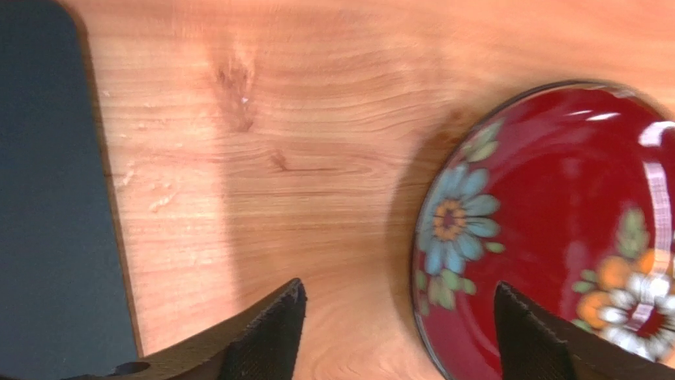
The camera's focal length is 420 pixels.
What's the straight-line gap from fingertip to the dark red floral plate at x=567, y=211?
about 3.9 in
